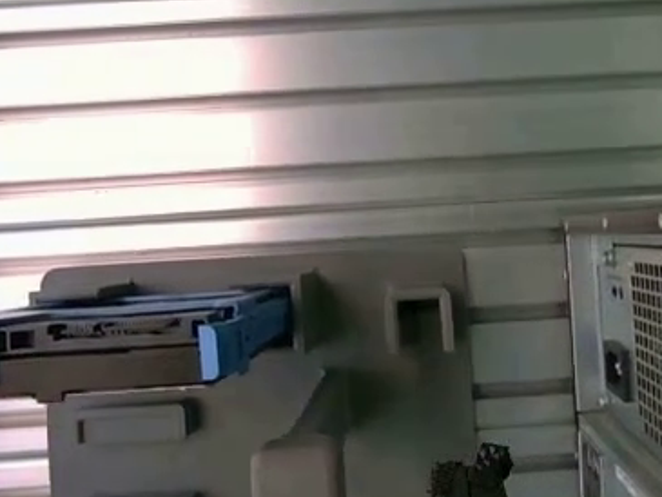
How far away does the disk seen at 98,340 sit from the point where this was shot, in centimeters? 23.3
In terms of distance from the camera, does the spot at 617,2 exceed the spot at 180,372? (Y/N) Y
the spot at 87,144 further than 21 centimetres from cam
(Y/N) Y
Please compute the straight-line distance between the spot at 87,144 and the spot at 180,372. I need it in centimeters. 20.5
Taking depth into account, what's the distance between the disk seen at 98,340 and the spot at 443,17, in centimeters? 24.1
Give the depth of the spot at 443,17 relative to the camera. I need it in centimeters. 37.0
